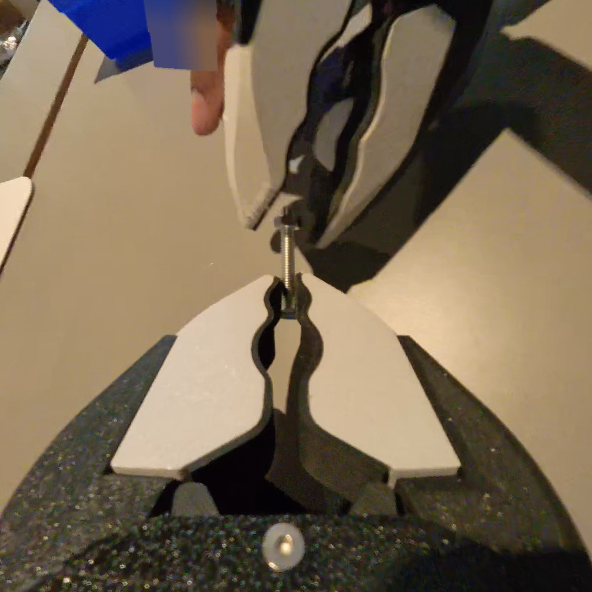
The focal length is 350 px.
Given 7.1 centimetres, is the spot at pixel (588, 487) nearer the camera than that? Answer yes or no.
No.
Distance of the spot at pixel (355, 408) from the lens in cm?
7.6 centimetres.
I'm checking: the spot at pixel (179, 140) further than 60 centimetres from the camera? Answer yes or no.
No.
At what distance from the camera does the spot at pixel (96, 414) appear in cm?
7.1 centimetres.
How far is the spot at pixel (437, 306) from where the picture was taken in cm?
15.2 centimetres.
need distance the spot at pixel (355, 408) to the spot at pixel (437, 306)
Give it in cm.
9.3 centimetres.
